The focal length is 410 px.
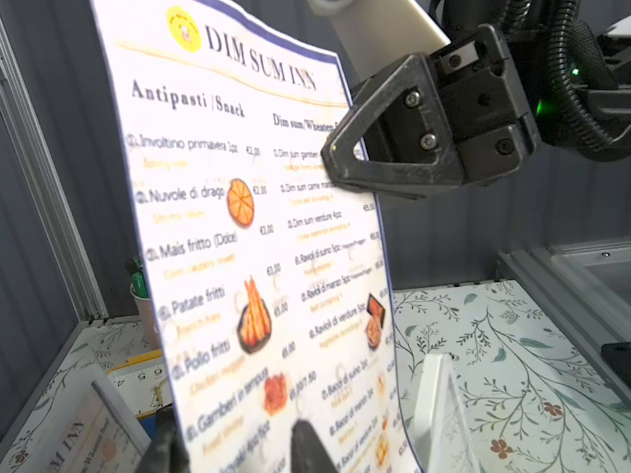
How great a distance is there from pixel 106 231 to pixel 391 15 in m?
0.615

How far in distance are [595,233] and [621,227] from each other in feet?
0.116

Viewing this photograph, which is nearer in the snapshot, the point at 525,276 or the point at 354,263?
the point at 354,263

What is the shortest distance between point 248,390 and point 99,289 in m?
0.725

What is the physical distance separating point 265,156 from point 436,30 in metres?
0.147

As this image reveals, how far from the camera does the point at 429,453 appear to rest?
0.225m

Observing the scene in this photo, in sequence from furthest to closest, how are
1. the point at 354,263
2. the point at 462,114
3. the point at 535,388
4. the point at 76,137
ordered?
the point at 76,137
the point at 535,388
the point at 462,114
the point at 354,263

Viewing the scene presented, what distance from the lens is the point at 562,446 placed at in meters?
0.466

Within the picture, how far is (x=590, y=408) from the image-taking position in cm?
50.2

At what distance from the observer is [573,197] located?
718mm

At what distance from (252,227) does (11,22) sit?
0.651 metres

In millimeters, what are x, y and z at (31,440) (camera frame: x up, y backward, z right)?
(-249, -484, -366)

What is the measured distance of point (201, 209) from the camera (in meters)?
0.101

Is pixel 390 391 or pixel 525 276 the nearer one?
pixel 390 391

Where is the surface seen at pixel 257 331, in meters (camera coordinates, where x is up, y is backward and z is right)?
(-0.025, -0.118, -0.017)

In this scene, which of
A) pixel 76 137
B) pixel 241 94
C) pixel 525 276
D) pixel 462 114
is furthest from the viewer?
pixel 525 276

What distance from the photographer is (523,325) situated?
61.1 cm

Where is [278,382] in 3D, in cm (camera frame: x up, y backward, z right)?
(-4.0, -12.4, -1.2)

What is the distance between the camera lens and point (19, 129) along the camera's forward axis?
1.838 ft

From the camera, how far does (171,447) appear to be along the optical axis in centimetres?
8.5

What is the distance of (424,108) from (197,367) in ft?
0.558

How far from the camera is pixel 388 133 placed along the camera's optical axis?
0.227 meters

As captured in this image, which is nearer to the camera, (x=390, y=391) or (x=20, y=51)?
(x=390, y=391)
